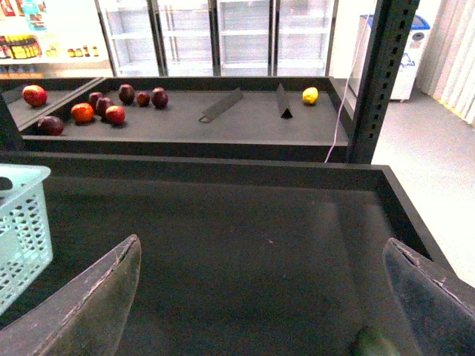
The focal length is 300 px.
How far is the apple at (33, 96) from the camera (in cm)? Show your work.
Actual size ≈ 9.8 cm
Opposite edges: (27, 103), (42, 88)
Apparent size = √((42 - 27)² + (103 - 88)²) = 21 px
Distance from the camera = focal length · actual size / apparent size = 300 · 9.8 / 21 = 140.0 cm
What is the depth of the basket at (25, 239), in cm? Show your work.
Actual size ≈ 21.3 cm
Opposite edges: (26, 166), (26, 287)
Apparent size = 287 - 166 = 121 px
Distance from the camera = focal length · actual size / apparent size = 300 · 21.3 / 121 = 52.8 cm
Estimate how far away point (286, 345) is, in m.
0.456
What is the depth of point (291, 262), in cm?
59.4
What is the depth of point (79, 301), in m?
0.068
